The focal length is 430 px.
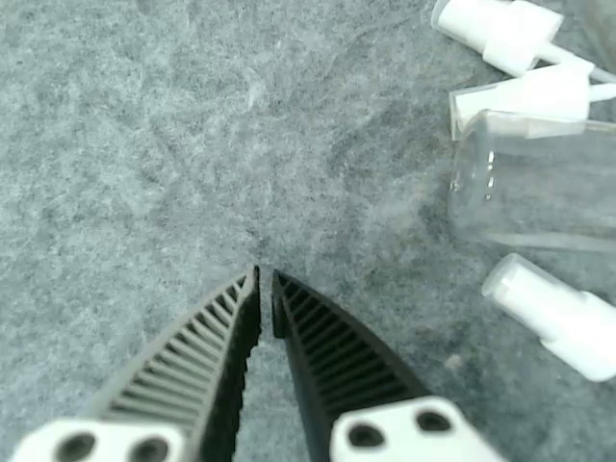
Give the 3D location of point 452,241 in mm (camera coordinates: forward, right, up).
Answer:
(145, 49, -2)

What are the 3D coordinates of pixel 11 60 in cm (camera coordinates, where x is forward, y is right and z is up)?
(17.1, -11.7, 6.9)

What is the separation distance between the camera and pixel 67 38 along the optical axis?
171mm

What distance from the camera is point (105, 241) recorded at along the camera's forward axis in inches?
6.07

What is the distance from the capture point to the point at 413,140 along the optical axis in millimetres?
153

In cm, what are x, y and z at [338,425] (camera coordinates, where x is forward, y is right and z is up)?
(7.5, 0.5, -3.3)

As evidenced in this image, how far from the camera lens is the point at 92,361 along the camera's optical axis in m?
0.146

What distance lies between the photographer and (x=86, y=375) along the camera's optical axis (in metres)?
0.146

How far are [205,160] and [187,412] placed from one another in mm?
97

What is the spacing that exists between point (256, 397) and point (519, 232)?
100 millimetres

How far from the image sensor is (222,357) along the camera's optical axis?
97 millimetres

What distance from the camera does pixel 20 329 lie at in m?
0.150

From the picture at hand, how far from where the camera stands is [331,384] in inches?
3.56

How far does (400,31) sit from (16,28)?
0.152 metres

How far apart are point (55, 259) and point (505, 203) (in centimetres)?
15.5

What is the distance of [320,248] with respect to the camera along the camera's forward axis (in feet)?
0.485

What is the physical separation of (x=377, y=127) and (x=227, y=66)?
61 millimetres

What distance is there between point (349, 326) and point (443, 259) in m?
0.053
